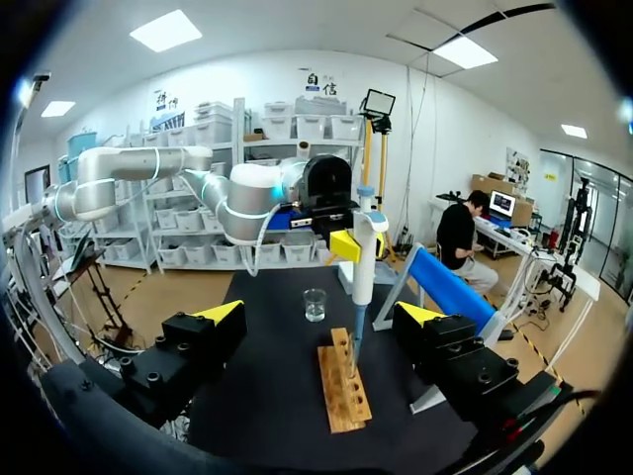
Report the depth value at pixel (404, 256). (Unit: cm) Around 261.6 cm
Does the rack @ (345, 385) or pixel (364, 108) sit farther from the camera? Pixel (364, 108)
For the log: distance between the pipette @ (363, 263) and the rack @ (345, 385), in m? Around 0.267 m
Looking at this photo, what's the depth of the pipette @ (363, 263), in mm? Around 226 mm
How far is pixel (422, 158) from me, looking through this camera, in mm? Around 2474 mm
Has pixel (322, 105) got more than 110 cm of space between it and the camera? Yes
